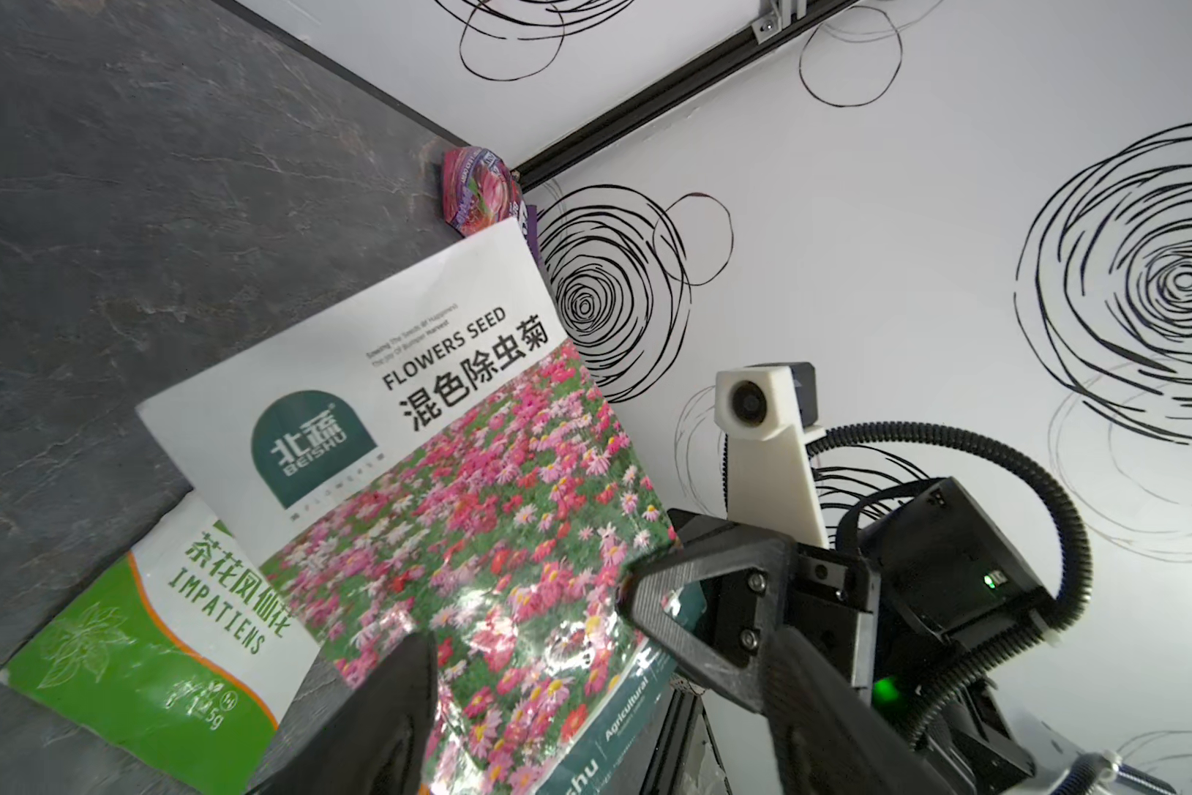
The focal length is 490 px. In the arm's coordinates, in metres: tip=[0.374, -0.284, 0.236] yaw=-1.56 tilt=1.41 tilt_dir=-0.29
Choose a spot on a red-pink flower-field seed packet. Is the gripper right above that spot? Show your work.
Red-pink flower-field seed packet: at (477, 494)
Going straight down, the gripper lands at: (28, 739)
Offset right in the image ≈ 0.010 m
Offset up in the image ≈ 0.047 m
Image right, in the arm's axes = (cos(yaw), sin(yaw)) = (cos(-1.56), sin(-1.56)) = (0.011, -1.000)
Image up, in the arm's axes = (-sin(yaw), cos(yaw)) = (1.000, 0.011)
Move = offset right × image right + offset up × image up = 0.010 × (0.011, -1.000) + 0.047 × (1.000, 0.011) = (0.047, -0.009) m
Goal = tip + move = (0.374, -0.284) + (0.047, -0.009) = (0.421, -0.293) m
Distance to move = √(0.047² + (-0.009)²) = 0.048 m
Lined up (within 0.02 m)? 0.048 ≥ 0.02, so no
